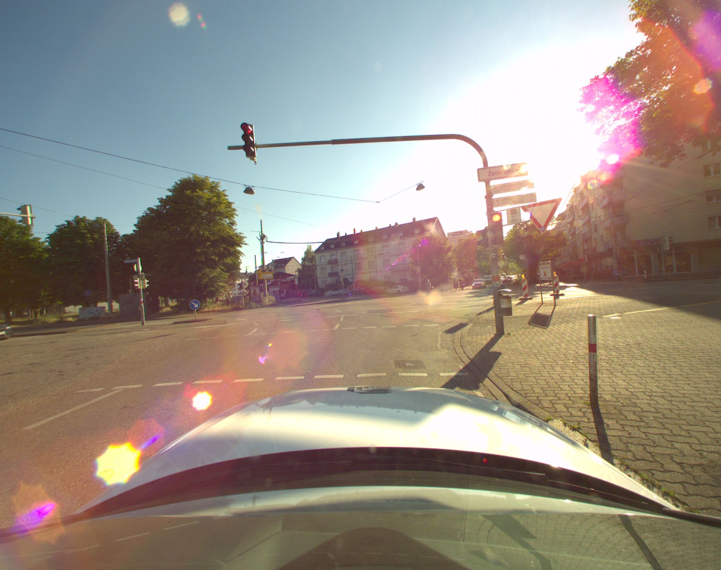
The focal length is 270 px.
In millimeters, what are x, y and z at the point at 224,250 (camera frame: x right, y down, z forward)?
(-16573, -3791, 31652)

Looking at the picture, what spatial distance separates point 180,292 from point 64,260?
17531 millimetres

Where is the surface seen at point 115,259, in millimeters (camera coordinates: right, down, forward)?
(-34094, -3231, 36762)

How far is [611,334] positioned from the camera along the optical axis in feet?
18.8

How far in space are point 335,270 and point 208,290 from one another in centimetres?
4958

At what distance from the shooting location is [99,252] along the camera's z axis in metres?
35.8

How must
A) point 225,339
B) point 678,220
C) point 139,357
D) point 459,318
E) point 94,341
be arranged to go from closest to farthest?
1. point 139,357
2. point 225,339
3. point 459,318
4. point 94,341
5. point 678,220

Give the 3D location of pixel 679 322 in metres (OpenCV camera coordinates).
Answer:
(7.19, 0.88, 6.18)

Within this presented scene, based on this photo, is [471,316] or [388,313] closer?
[471,316]

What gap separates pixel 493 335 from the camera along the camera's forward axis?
6.88 metres

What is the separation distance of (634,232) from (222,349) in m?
43.4

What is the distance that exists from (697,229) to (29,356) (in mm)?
51791

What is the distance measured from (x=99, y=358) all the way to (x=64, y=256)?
129 feet

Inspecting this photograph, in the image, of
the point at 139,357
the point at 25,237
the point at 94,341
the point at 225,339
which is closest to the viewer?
the point at 139,357

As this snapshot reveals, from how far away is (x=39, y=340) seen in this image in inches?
539

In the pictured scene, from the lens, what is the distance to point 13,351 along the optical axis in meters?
10.5

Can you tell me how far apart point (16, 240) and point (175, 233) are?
82.4 ft

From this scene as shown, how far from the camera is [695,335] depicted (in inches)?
199

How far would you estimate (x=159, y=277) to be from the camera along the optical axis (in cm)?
3360

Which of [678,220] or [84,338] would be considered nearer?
[84,338]

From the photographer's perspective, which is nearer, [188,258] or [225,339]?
[225,339]

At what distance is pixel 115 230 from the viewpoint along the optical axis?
1546 inches

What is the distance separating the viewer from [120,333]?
43.7ft
